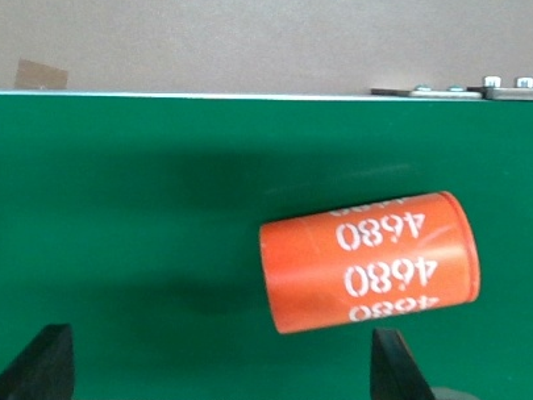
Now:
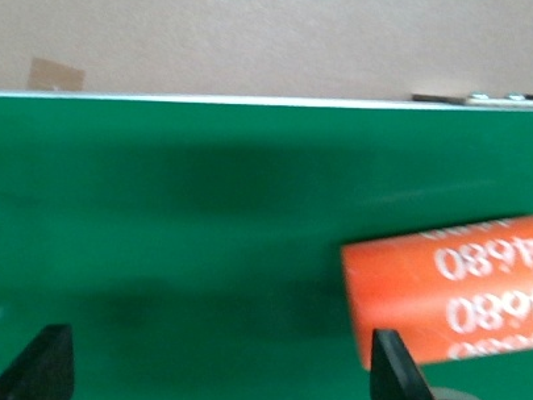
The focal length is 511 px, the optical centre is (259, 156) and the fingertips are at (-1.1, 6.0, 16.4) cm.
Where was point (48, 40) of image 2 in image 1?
[33, 42]
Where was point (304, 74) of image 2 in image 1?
[271, 71]
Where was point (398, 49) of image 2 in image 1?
[357, 47]
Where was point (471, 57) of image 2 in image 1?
[424, 54]
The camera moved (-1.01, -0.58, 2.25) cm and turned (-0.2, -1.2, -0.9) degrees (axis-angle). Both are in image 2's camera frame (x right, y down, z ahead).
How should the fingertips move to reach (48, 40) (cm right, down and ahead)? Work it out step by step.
In image 1: (33, 42)
Lens distortion: small
With the camera's turn undone = (33, 42) rotated by (0.2, 1.2, 0.9) degrees = (47, 38)
Shift in y = 38 − 40 = -2 px, too small to triangulate
Depth by eye ≈ 26.8 cm
Right of the camera = (x − centre x) × depth ÷ focal length = (48 − 259) × 26.8 ÷ 511 = -11.1 cm
Down from the camera = (y − centre y) × depth ÷ focal length = (40 − 156) × 26.8 ÷ 511 = -6.1 cm
Offset = (right, down, depth) − fingertips = (-11.1, -6.1, 26.8) − (-1.1, 6.0, 16.4) = (-10.0, -12.1, 10.4) cm
Would closing now pinch that exact spot? no
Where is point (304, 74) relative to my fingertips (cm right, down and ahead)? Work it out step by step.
In image 1: (271, 71)
Lens distortion: small
With the camera's turn undone = (271, 71) rotated by (0.2, 1.2, 0.9) degrees = (283, 69)
Shift in x = 283 − 304 = -21 px
Pixels from centre = 283 − 259 = 24 px
Depth = (focal length × move right − pixels from centre × move ahead) ÷ shift = (511 × (-1.01) − 24 × 2.25) ÷ (-21) = (-516.11 − 54) ÷ (-21) = -570.11 ÷ (-21) = 27.1 cm
Right of the camera = (x − centre x) × depth ÷ focal length = (304 − 259) × 27.1 ÷ 511 = 2.4 cm
Down from the camera = (y − centre y) × depth ÷ focal length = (74 − 156) × 27.1 ÷ 511 = -4.3 cm
Offset = (right, down, depth) − fingertips = (2.4, -4.3, 27.1) − (-1.1, 6.0, 16.4) = (3.5, -10.3, 10.7) cm
Would closing now pinch that exact spot? no
